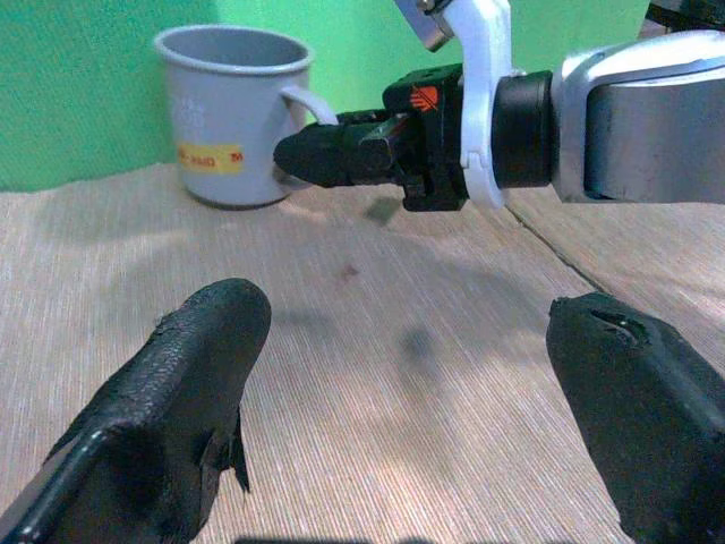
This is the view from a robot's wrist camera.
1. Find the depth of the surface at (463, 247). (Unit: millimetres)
267 millimetres.
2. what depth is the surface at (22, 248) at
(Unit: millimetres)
275 millimetres.
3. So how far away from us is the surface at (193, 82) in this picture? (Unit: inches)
9.5 inches.
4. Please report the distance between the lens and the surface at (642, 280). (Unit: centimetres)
24.8 centimetres.
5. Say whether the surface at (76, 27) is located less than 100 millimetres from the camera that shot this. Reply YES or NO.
NO.
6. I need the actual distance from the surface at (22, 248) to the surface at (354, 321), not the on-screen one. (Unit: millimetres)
208 millimetres.
